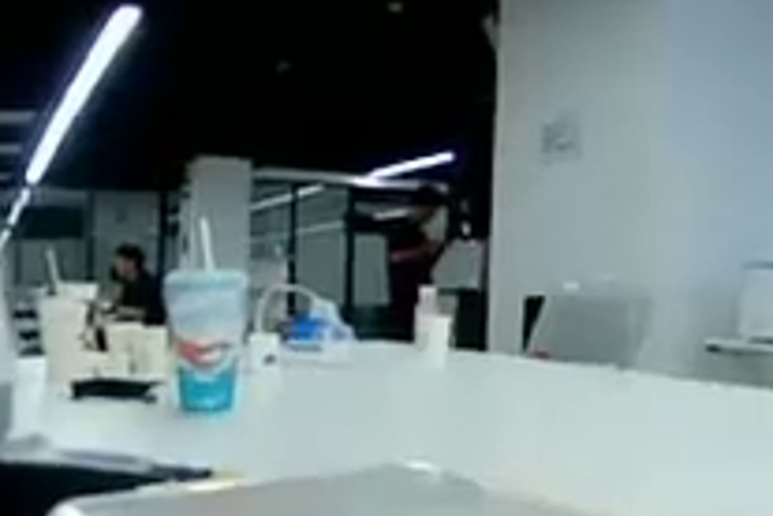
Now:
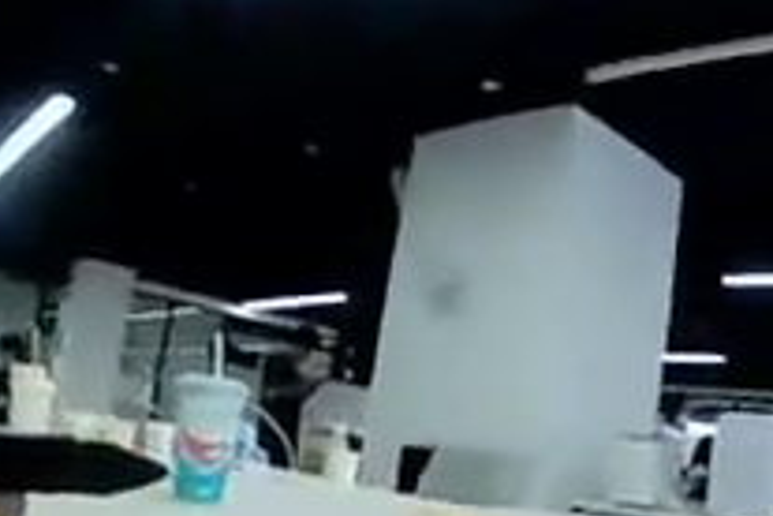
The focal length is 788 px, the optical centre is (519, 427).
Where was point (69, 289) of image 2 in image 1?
[187, 190]
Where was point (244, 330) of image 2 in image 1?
[373, 199]
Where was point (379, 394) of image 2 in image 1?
[497, 248]
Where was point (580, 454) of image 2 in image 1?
[710, 290]
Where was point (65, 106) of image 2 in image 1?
[131, 17]
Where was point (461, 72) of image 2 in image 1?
out of view
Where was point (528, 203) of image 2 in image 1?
[626, 31]
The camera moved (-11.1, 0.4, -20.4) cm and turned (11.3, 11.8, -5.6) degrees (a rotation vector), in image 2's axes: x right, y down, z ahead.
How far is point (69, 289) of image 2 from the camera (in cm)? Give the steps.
In image 1: (187, 190)
Lens distortion: too large to triangulate
Depth by eye: about 517.3 cm
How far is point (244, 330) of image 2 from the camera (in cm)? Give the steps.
In image 1: (373, 199)
Lens distortion: too large to triangulate
Depth by eye: about 527.3 cm
